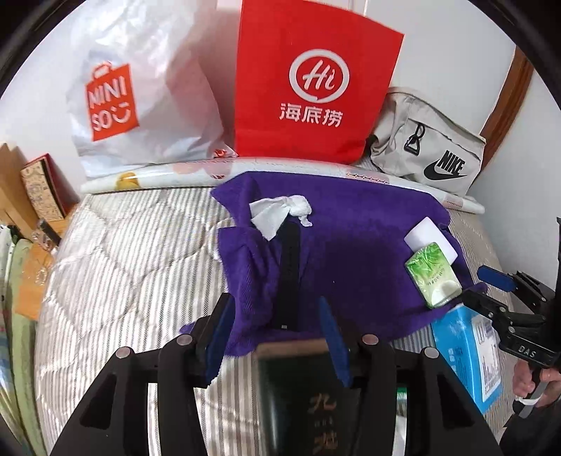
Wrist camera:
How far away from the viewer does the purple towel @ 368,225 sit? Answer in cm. 28.9 cm
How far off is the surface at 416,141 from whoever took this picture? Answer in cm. 30.1 cm
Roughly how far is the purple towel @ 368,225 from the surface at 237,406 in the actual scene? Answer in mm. 278 mm
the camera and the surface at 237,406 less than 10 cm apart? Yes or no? no
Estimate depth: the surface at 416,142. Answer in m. 0.302 m
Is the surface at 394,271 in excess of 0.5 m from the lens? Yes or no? no
